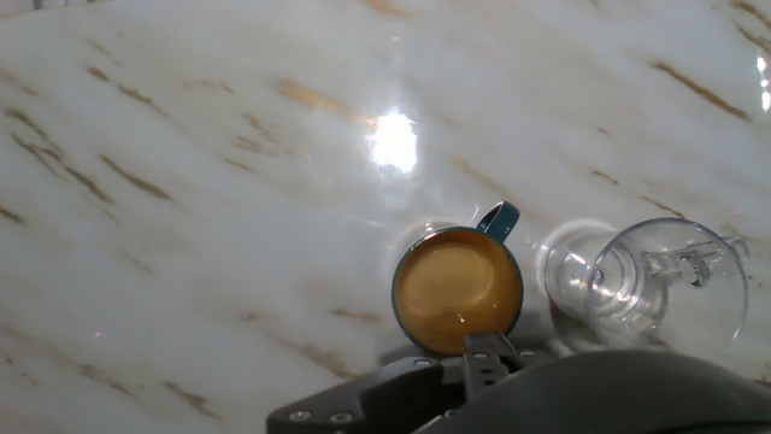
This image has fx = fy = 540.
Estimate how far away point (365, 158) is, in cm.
44.5
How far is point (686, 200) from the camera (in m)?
0.438
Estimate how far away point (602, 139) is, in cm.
43.9
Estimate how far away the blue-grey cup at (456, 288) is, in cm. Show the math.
True size ≈ 8.2 cm
Opposite edges: (395, 315), (515, 263)
Size in the image = √((515 - 395)² + (315 - 263)²) = 131 px
Depth = focal length · true size / size in the image = 540 · 8.2 / 131 = 33.8 cm
